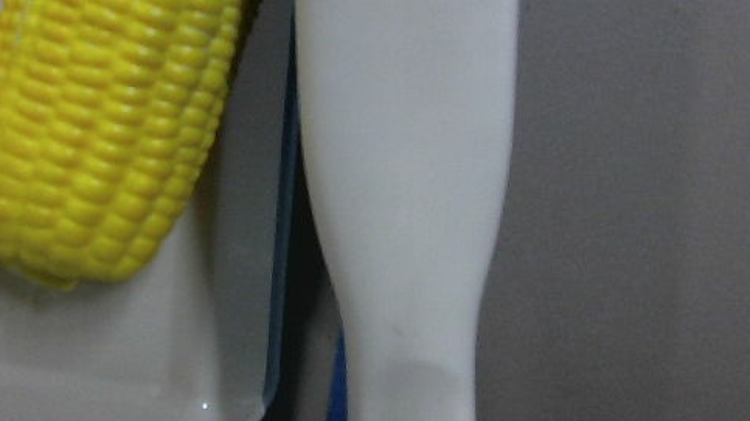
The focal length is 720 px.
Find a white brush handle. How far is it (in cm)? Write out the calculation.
Pixel: (407, 62)
Edges: (302, 124), (513, 124)
Size in pixels = 513 - 302 = 211 px
Actual size ~ 3.7 cm
Distance = focal length * actual size / size in pixels = 720 * 3.7 / 211 = 12.6 cm
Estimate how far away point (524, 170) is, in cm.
19.9
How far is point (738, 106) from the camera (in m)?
0.20
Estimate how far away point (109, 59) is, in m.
0.15
